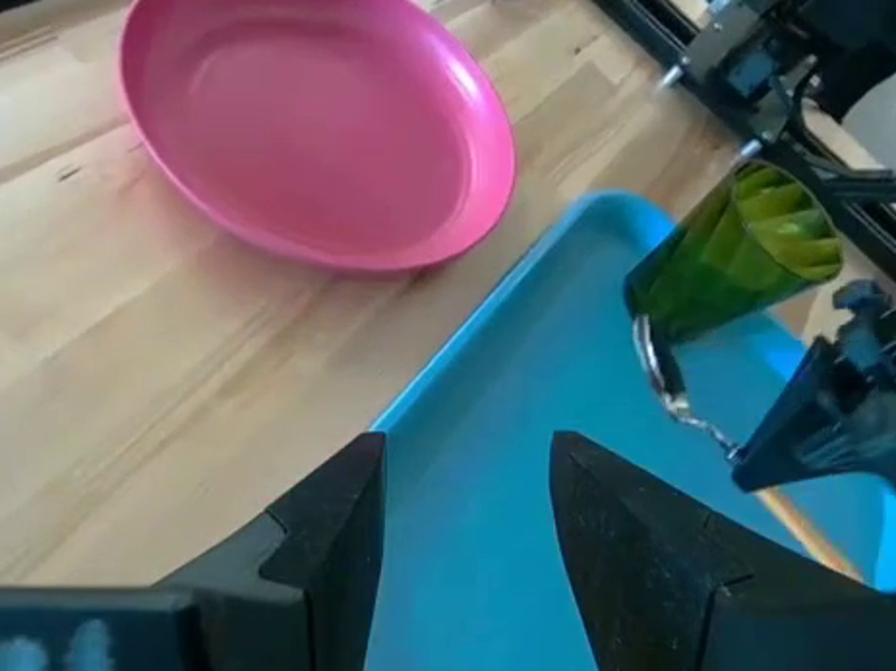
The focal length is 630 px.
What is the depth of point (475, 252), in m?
0.427
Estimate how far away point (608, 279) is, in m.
0.465
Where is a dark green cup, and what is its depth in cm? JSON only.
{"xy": [747, 252], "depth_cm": 37.0}
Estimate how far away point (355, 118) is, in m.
0.425
